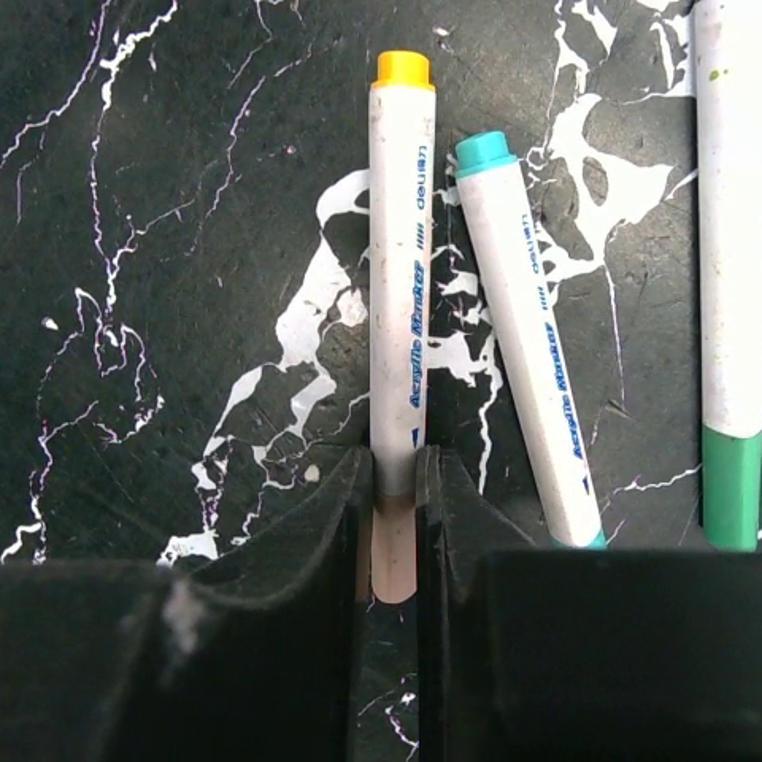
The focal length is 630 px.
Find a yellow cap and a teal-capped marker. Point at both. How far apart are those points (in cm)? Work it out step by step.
Yellow cap: at (402, 67), depth ≈ 11.6 cm
Teal-capped marker: at (527, 351), depth ≈ 13.3 cm
Offset across the image ≈ 5.8 cm
Depth offset = 13.3 - 11.6 = 1.7 cm
Straight-line distance = √(offset across the image² + depth offset²) = √(5.8² + 1.7²) = 6.0 cm
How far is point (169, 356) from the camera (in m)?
0.149
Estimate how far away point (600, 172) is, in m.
0.129
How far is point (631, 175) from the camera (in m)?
0.129
